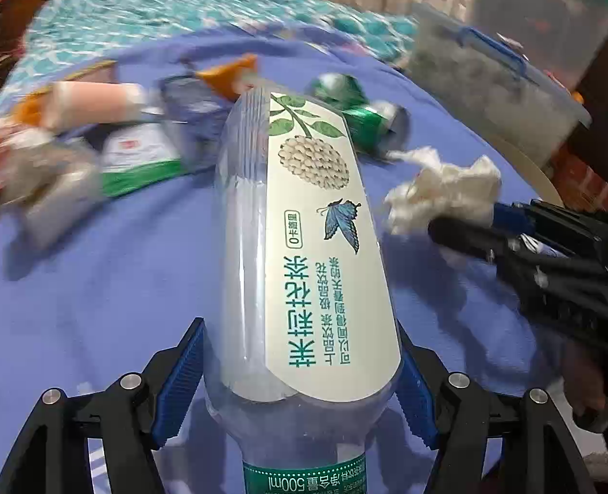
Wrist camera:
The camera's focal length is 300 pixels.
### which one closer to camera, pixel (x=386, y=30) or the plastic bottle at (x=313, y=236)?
plastic bottle at (x=313, y=236)

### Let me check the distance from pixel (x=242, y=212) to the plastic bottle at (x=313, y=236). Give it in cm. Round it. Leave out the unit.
2

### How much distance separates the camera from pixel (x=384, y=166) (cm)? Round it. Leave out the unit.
27

